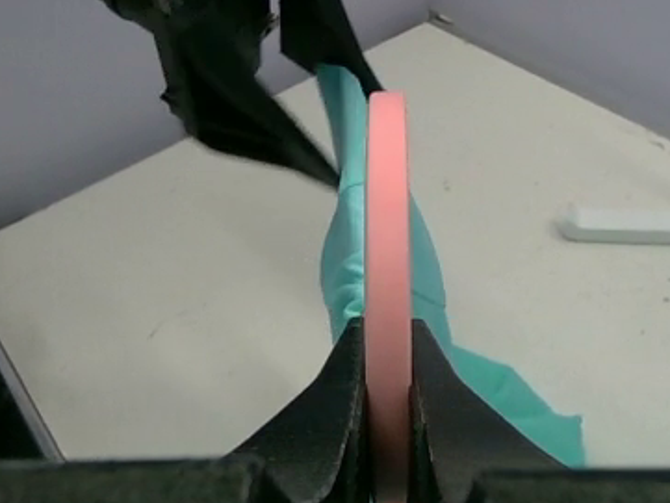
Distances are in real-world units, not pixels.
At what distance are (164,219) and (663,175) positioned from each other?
0.56m

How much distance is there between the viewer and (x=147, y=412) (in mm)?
649

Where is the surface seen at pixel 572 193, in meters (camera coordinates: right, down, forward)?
(0.258, -0.062, 0.771)

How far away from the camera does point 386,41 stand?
1.06m

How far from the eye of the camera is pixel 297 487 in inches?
2.81

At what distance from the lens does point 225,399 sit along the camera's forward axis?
64.7cm

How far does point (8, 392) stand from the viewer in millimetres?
668

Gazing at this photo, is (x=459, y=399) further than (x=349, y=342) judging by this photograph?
No

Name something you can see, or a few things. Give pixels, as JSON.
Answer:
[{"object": "hanger", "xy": [388, 197]}]

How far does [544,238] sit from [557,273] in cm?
5.0

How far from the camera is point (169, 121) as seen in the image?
0.97 meters

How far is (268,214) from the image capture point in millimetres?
814

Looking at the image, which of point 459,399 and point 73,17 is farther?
point 73,17

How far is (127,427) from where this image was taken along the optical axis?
64.1 cm

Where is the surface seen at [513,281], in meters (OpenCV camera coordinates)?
(0.173, 0.029, 0.696)

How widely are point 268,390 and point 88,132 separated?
1.460 ft

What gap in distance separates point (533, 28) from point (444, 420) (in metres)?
0.96

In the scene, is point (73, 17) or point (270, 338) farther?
point (73, 17)
